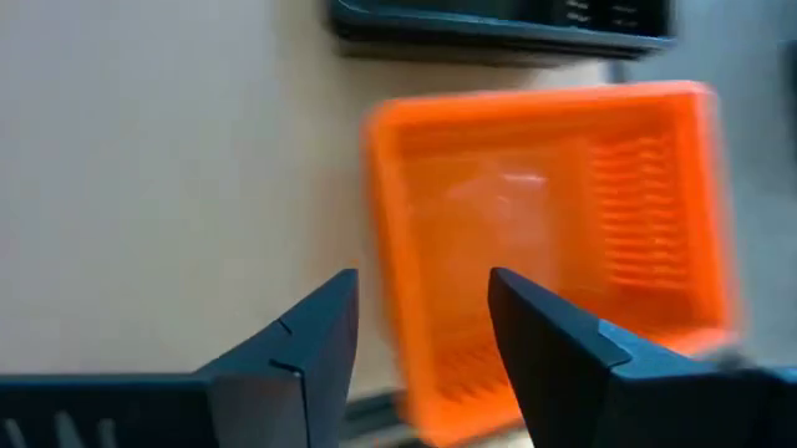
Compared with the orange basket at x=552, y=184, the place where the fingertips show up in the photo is lower.
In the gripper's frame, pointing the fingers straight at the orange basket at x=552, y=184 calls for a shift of 140 mm right and 46 mm down.
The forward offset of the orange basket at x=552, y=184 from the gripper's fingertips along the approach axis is 289 mm.
